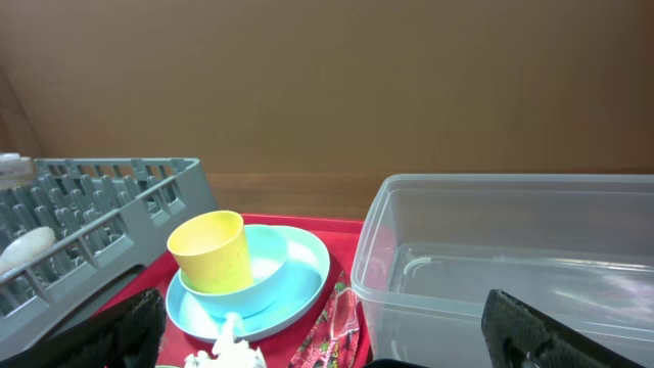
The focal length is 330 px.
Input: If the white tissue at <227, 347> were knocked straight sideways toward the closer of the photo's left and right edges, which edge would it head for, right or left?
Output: left
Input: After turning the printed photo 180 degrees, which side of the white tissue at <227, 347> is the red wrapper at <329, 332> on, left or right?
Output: left
